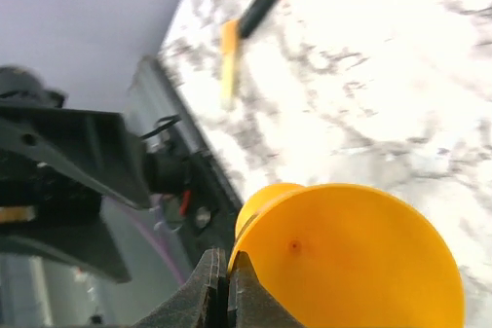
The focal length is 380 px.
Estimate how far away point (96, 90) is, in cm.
75.0
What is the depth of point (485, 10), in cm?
28.5
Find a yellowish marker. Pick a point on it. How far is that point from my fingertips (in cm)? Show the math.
Where the fingertips would meet: pixel (229, 260), depth ≈ 14.9 cm
Yellowish marker: pixel (229, 41), depth ≈ 50.6 cm
Forward = object depth − fingertip depth = 50.6 − 14.9 = 35.7 cm
Right of the fingertips ≈ -1.4 cm
Down from the fingertips ≈ -24.4 cm
Total distance = √(forward² + right² + down²) = √(35.7² + (-1.4)² + (-24.4)²) = 43.3 cm
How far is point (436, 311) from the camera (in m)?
0.145
